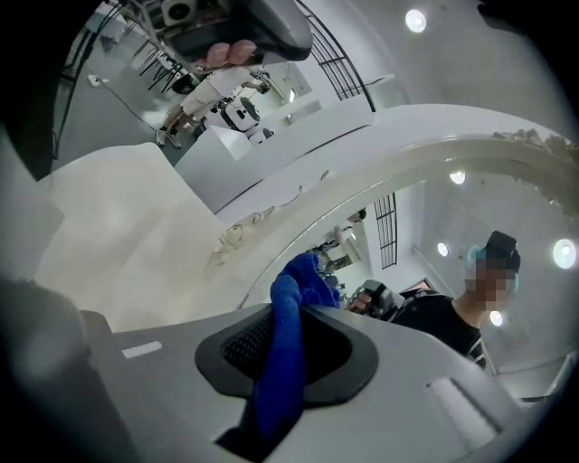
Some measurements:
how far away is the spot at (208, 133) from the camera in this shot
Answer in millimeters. Approximately 814 millimeters.
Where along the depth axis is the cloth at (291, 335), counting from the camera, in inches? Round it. It's about 3 inches away.
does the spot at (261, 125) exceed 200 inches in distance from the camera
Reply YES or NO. NO
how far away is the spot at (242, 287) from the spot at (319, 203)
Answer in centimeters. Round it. They're about 17 centimeters apart.
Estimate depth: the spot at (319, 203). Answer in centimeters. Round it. 21 centimeters from the camera.
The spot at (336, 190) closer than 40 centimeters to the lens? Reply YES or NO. YES
